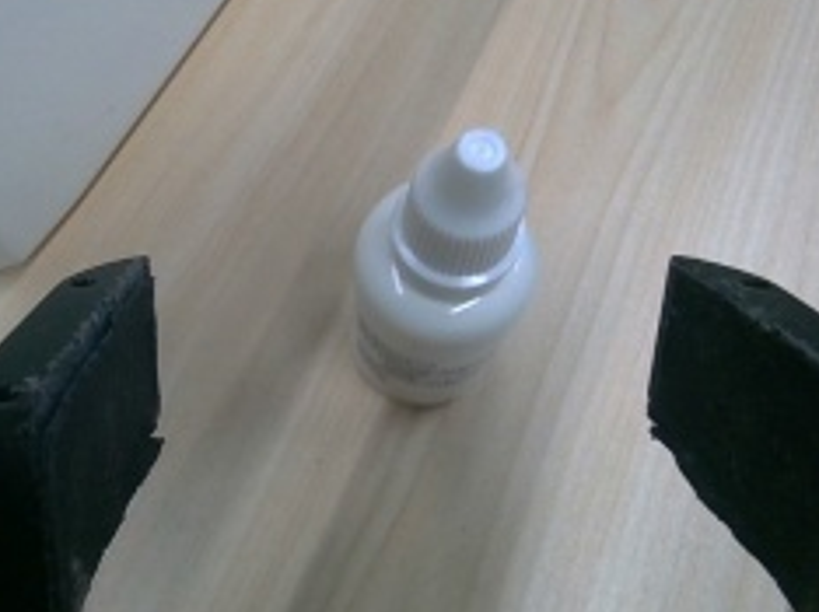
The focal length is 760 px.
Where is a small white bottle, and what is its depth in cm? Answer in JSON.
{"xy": [446, 250], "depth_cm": 10.8}
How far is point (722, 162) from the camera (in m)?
0.193
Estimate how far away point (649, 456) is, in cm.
16.5
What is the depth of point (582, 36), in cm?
20.9
